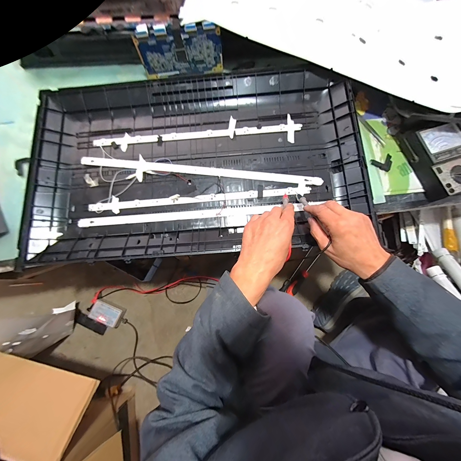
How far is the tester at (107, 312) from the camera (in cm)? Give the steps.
Edge pixels: (91, 306), (121, 320)
Actual size: about 10.8 cm
Size in the image = sqrt((121 - 91)^2 + (320 - 306)^2) = 33 px
Focal length: about 210 px
Depth = focal length * actual size / size in the image = 210 * 10.8 / 33 = 68.7 cm
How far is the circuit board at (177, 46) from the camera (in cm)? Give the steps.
Edge pixels: (138, 54), (222, 46)
Actual size: about 20.1 cm
Size in the image = sqrt((222 - 138)^2 + (54 - 46)^2) = 84 px
Depth = focal length * actual size / size in the image = 210 * 20.1 / 84 = 50.2 cm
